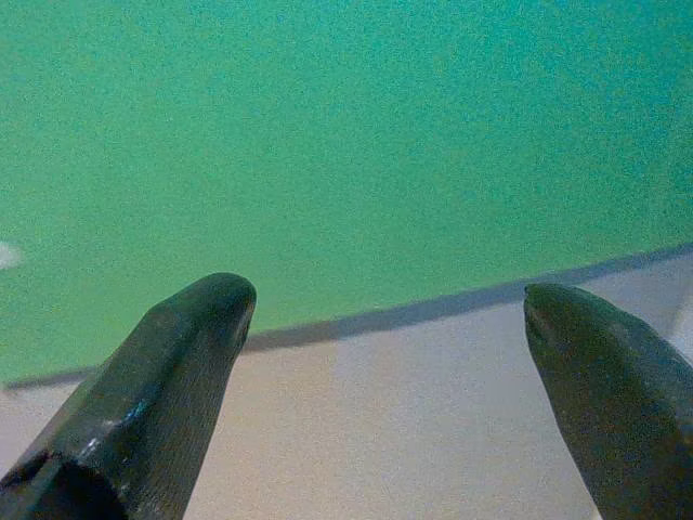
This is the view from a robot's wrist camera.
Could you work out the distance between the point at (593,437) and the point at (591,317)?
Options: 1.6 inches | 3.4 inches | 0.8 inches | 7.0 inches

0.8 inches

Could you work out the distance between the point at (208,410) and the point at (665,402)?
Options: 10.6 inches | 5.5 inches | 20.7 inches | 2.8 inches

2.8 inches

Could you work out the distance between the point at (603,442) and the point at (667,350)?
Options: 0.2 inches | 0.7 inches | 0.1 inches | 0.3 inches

0.7 inches

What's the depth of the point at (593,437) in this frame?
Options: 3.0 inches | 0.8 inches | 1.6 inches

3.0 inches

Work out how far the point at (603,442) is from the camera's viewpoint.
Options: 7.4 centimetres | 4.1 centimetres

7.4 centimetres

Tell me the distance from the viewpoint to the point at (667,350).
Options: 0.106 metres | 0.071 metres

0.071 metres

